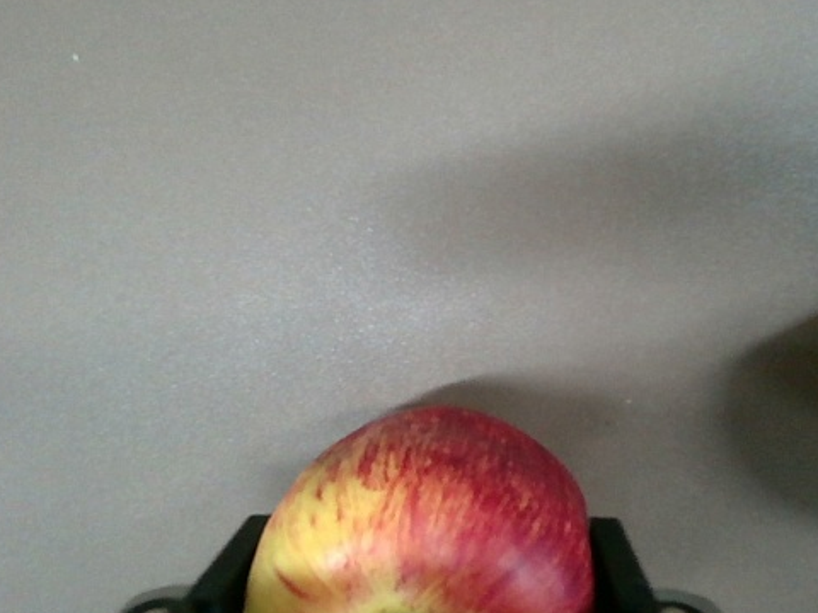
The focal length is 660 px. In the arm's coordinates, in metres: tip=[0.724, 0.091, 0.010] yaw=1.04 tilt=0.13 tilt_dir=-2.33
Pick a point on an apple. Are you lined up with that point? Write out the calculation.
Apple: pixel (420, 574)
Where the gripper would land: (432, 565)
Offset right in the picture ~ 0.008 m
Offset up in the picture ~ 0.021 m
Picture right, in the arm's axes = (cos(yaw), sin(yaw)) = (cos(1.04), sin(1.04)) = (0.506, 0.862)
Picture up, in the arm's axes = (-sin(yaw), cos(yaw)) = (-0.862, 0.506)
Move = offset right * picture right + offset up * picture up = 0.008 * (0.506, 0.862) + 0.021 * (-0.862, 0.506) = (-0.014, 0.018) m
New position = tip + move = (0.724, 0.091) + (-0.014, 0.018) = (0.710, 0.109) m
Distance to move = sqrt((-0.014)**2 + 0.018**2) = 0.023 m
Lined up (within 0.02 m)? 0.023 >= 0.02, so no
